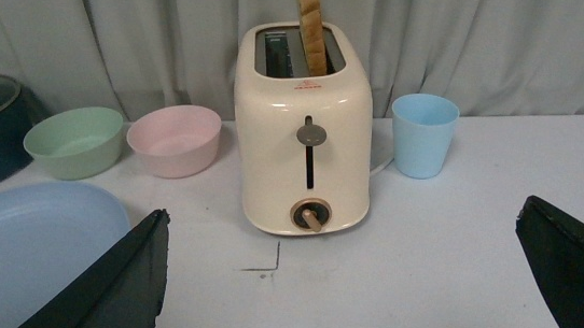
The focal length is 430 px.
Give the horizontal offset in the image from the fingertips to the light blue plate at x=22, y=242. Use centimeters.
Left by 28.3 cm
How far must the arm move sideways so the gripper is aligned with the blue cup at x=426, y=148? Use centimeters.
Right by 14.3 cm
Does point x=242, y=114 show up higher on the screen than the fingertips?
Yes
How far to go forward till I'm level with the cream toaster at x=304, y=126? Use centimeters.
22.5 cm
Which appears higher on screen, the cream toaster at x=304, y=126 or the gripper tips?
The cream toaster at x=304, y=126
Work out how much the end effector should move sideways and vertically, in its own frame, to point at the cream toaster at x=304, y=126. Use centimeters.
Right by 0.2 cm and down by 11.4 cm
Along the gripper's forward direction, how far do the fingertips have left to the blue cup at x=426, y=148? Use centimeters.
32.5 cm
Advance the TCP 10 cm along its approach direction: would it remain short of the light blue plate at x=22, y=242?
Yes
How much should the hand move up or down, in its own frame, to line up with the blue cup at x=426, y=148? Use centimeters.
Down by 20.5 cm
